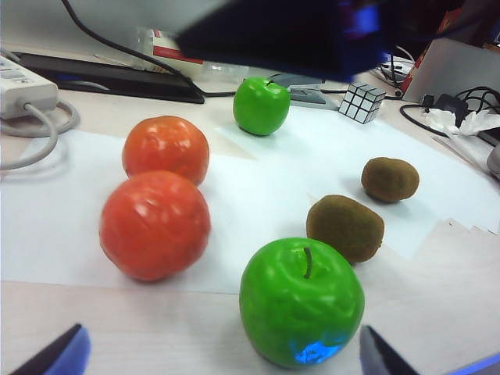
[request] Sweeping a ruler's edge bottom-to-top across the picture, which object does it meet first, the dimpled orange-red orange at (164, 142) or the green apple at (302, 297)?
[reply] The green apple.
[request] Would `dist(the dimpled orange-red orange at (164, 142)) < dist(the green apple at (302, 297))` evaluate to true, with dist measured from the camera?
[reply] No.
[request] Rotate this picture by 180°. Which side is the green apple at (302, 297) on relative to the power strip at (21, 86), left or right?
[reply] Left.
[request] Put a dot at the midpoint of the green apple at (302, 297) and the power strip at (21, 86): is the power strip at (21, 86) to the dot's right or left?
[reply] Left.
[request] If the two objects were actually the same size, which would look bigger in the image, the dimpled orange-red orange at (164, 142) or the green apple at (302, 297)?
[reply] The green apple.
